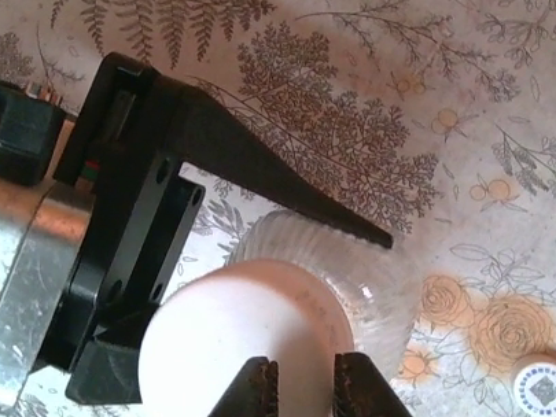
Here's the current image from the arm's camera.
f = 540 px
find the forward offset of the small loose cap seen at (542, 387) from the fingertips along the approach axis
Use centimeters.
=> Still 12.6 centimeters.
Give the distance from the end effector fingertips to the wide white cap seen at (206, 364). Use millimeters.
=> approx 19 millimeters
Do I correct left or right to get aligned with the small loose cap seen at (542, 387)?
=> right
